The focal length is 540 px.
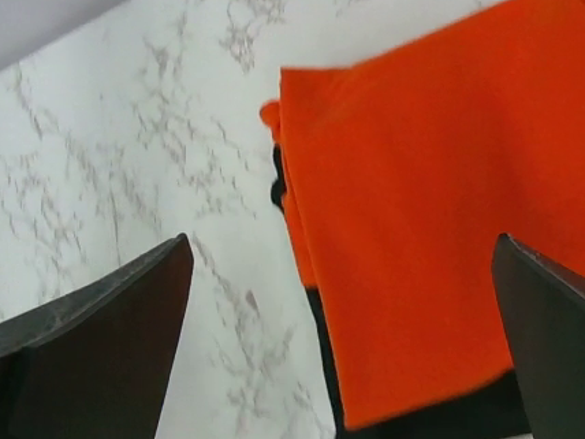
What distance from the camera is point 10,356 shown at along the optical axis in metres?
0.079

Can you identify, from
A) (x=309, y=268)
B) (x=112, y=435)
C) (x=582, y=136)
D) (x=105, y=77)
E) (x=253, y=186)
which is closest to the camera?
(x=112, y=435)

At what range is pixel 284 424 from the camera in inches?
14.37

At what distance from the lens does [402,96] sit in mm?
308

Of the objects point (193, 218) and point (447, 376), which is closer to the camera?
point (447, 376)

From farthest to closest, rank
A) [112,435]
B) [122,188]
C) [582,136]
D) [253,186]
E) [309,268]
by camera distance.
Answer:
1. [122,188]
2. [253,186]
3. [309,268]
4. [582,136]
5. [112,435]

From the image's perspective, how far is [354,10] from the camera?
0.404 m

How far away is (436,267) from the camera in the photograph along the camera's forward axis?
0.269 m

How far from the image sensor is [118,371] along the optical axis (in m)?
0.109

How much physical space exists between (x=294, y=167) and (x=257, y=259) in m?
0.104

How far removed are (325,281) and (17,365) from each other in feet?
0.730

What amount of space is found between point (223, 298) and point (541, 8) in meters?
0.289

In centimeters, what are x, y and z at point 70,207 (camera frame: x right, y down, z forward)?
(-19.5, -1.2, 49.5)

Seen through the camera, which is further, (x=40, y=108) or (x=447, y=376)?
(x=40, y=108)

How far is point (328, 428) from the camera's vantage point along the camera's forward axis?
0.351 m

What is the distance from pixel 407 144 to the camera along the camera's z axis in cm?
29.7

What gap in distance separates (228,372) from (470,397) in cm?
18.5

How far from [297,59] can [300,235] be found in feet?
0.557

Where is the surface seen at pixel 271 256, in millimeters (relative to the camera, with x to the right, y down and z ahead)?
(-14, 26, 394)

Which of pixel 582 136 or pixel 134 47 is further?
pixel 134 47

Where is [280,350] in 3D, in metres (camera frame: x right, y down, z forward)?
(-0.007, 0.089, 0.377)

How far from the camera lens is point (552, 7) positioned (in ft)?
0.914

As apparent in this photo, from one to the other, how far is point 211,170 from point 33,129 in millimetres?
220
